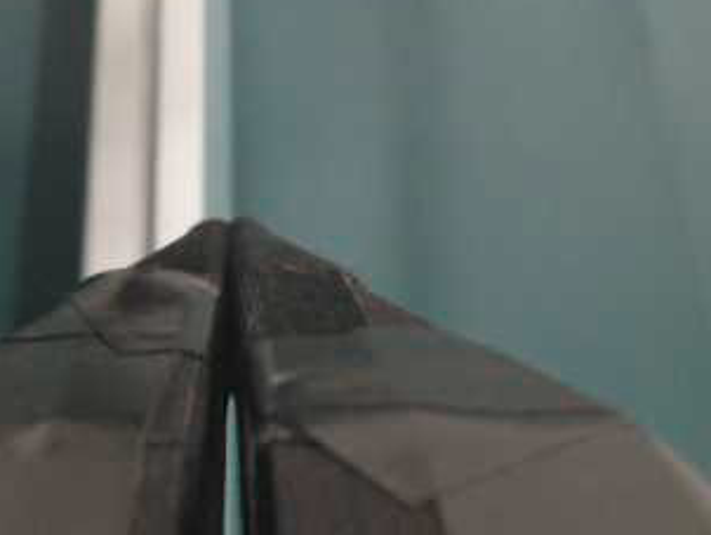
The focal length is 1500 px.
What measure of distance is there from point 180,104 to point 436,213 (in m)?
0.083

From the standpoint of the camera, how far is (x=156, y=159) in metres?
0.434

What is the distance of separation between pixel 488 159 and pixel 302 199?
0.193 feet

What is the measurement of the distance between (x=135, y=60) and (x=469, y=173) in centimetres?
10.7

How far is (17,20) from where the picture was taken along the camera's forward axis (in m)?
0.457

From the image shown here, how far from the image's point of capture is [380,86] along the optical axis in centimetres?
46.3

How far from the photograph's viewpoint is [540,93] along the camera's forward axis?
469mm

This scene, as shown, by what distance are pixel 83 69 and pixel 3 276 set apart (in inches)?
3.01

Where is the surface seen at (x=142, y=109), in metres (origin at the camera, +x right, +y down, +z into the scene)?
(-0.063, -0.047, 0.443)

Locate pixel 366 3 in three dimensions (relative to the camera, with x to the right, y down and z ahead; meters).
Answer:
(0.004, -0.084, 0.478)

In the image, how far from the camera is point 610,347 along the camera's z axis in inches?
16.79

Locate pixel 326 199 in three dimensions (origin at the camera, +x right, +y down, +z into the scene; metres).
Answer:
(-0.009, -0.020, 0.439)

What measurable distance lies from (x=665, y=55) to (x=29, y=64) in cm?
20.0

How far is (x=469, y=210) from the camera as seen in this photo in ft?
1.454

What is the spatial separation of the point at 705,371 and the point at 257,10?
0.571 feet

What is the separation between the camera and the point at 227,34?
46.5 centimetres

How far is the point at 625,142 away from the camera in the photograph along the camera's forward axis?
463mm

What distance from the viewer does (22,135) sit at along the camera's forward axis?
17.10 inches
